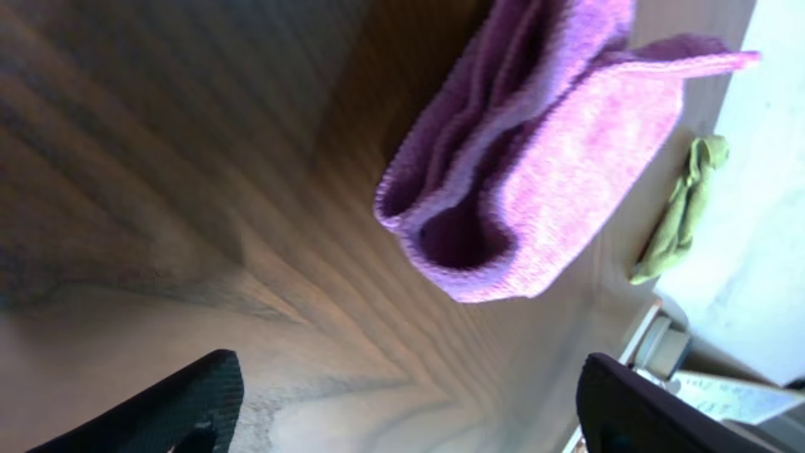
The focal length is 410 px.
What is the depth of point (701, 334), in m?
1.26
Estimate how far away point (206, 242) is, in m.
0.11
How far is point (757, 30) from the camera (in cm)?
48.8
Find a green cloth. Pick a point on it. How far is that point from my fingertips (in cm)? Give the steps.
Where the fingertips would meet: at (401, 371), depth ≈ 9.5 cm
Green cloth: at (672, 239), depth ≈ 59.0 cm
Ahead = object depth - fingertip depth = 59.0 - 9.5 = 49.5 cm
Right of the fingertips ≈ 38.9 cm
Down from the fingertips ≈ -1.6 cm
Total distance = √(ahead² + right² + down²) = √(49.5² + 38.9² + (-1.6)²) = 63.0 cm
